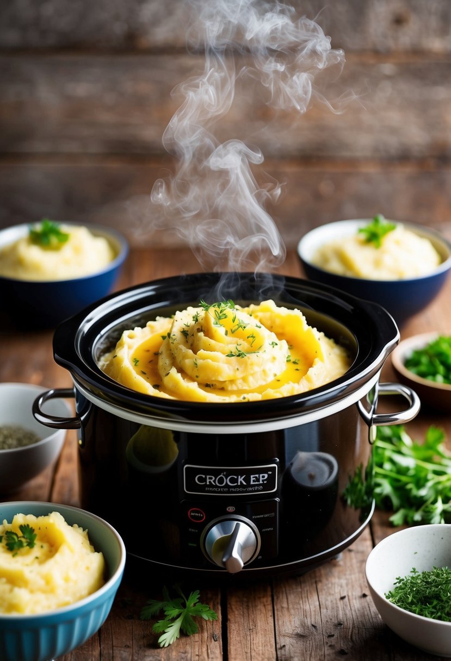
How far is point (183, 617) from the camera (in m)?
2.07
